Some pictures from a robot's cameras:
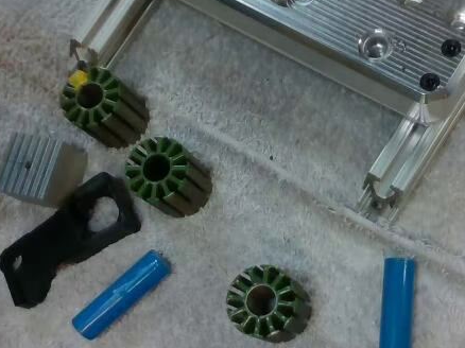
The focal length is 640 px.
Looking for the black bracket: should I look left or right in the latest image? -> Left.
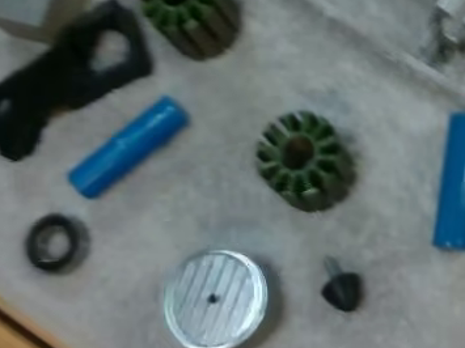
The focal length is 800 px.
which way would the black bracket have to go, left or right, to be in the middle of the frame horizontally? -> Right.
